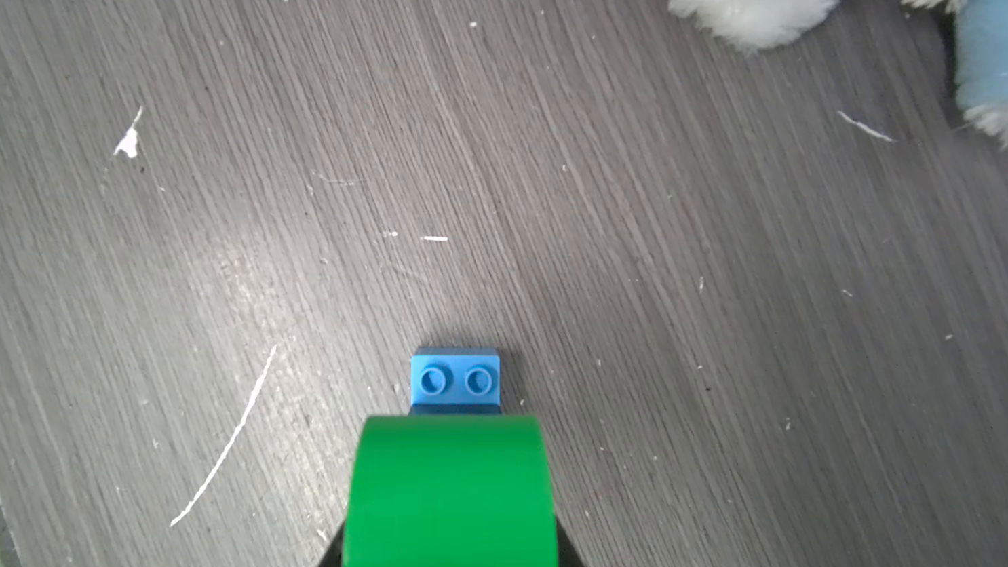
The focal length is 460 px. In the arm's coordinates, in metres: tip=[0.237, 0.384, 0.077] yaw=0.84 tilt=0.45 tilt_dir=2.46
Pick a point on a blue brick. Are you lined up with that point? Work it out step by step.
Blue brick: pixel (454, 380)
Going straight down, the gripper lands at: (462, 534)
Gap right in the picture ≈ -0.005 m
Gap up in the picture ≈ 0.016 m
Picture right, in the arm's axes = (cos(yaw), sin(yaw)) = (cos(0.84), sin(0.84)) = (0.667, 0.745)
Picture up, in the arm's axes = (-sin(yaw), cos(yaw)) = (-0.745, 0.667)
Move = gap right · picture right + gap up · picture up = -0.005 · (0.667, 0.745) + 0.016 · (-0.745, 0.667) = (-0.015, 0.007) m
Target = tip + move = (0.237, 0.384) + (-0.015, 0.007) = (0.222, 0.391) m
Distance to move = √((-0.015)² + 0.007²) = 0.017 m
Lined up (within 0.02 m)? 0.017 < 0.02, so yes
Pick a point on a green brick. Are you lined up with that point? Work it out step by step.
Green brick: pixel (452, 498)
Going straight down, the gripper lands at: (462, 534)
Gap right in the picture ≈ -0.001 m
Gap up in the picture ≈ 0.019 m
Picture right, in the arm's axes = (cos(yaw), sin(yaw)) = (cos(0.84), sin(0.84)) = (0.667, 0.745)
Picture up, in the arm's axes = (-sin(yaw), cos(yaw)) = (-0.745, 0.667)
Move = gap right · picture right + gap up · picture up = -0.001 · (0.667, 0.745) + 0.019 · (-0.745, 0.667) = (-0.015, 0.012) m
Target = tip + move = (0.237, 0.384) + (-0.015, 0.012) = (0.222, 0.396) m
Distance to move = √((-0.015)² + 0.012²) = 0.019 m
Lined up (within 0.02 m)? 0.019 < 0.02, so yes
